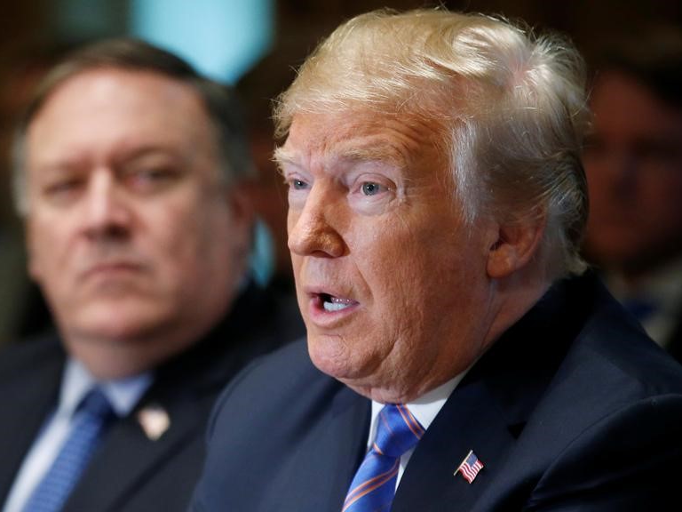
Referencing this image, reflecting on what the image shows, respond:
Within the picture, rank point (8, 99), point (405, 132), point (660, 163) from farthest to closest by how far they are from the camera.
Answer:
point (8, 99) → point (660, 163) → point (405, 132)

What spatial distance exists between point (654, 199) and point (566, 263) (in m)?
3.61

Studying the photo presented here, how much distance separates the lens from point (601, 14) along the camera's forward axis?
29.6ft

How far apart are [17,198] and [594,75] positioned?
2381 millimetres

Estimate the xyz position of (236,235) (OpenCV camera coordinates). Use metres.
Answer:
(-0.25, -0.05, 5.66)

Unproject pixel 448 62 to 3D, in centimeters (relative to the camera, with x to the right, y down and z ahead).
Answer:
(14, -26, 314)

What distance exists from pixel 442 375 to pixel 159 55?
2.37 meters

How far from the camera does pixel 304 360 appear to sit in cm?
386

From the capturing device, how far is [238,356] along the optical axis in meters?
5.13

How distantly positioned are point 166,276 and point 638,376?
237 centimetres

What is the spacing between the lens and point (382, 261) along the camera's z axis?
3.15 meters

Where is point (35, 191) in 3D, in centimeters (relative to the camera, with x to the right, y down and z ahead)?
(-72, -15, 558)

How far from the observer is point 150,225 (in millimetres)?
5285

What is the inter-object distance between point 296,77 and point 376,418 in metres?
0.51

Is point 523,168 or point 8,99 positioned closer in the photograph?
point 523,168

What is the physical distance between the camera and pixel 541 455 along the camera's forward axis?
2961 mm

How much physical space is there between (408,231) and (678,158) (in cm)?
390

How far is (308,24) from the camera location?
957cm

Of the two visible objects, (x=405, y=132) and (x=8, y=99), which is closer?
(x=405, y=132)

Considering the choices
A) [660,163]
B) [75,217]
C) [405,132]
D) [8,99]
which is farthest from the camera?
[8,99]

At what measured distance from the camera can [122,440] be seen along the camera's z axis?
493cm

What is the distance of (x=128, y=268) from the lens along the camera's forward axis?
17.4 feet
